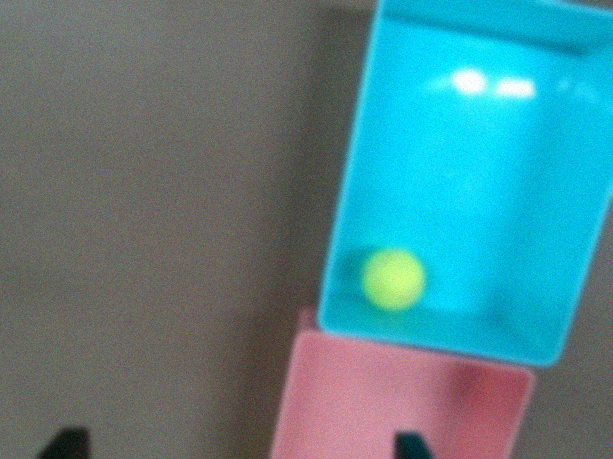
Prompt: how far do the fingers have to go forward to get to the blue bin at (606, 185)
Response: roughly 31.3 centimetres

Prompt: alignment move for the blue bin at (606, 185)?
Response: 31.1 centimetres right, then 8.7 centimetres up

